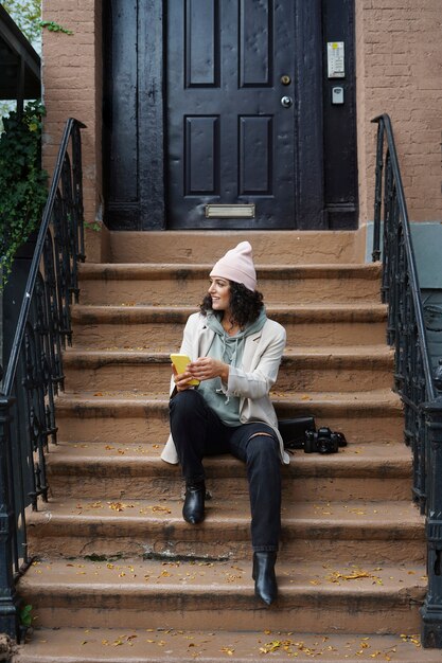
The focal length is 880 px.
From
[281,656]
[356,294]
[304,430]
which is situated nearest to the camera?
[281,656]

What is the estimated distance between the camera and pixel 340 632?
3869mm

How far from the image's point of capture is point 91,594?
390 centimetres

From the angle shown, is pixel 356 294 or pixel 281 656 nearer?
pixel 281 656

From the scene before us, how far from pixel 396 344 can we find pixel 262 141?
7.48 ft

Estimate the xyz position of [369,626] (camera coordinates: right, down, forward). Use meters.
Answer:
(0.65, 1.30, 3.87)

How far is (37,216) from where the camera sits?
241 inches

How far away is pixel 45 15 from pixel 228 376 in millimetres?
3370

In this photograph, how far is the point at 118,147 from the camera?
6543mm

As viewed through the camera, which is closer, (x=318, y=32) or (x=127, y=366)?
(x=127, y=366)

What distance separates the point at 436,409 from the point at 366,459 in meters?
0.85

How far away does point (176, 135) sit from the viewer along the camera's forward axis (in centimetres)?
658

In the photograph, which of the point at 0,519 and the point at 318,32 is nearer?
the point at 0,519

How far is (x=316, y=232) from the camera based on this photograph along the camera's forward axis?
6367 millimetres

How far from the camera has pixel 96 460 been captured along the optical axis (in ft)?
14.8

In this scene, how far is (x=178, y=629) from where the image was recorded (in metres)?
3.89

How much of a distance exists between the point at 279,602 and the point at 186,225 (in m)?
3.39

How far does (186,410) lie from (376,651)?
4.45 ft

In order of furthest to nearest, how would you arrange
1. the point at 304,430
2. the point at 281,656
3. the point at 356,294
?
the point at 356,294 > the point at 304,430 > the point at 281,656

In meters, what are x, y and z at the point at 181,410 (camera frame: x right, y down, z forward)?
(-0.19, 0.37, 4.17)

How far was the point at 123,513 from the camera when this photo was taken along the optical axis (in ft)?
14.2

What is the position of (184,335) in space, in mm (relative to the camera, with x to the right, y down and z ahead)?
(-187, 19, 4570)

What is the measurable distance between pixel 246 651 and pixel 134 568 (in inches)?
28.2
